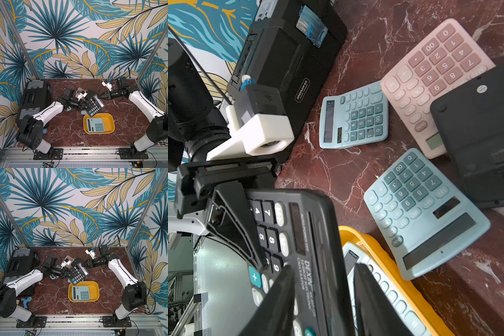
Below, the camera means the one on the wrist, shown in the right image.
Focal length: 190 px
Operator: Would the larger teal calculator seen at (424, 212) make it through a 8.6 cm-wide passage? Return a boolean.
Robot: false
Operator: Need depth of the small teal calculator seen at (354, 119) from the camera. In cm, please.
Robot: 38.8 cm
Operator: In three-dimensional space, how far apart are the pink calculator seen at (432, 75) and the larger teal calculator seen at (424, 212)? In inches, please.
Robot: 7.1 in
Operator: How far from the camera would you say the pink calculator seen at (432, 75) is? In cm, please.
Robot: 26.8 cm
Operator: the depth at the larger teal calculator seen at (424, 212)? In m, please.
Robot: 0.256 m
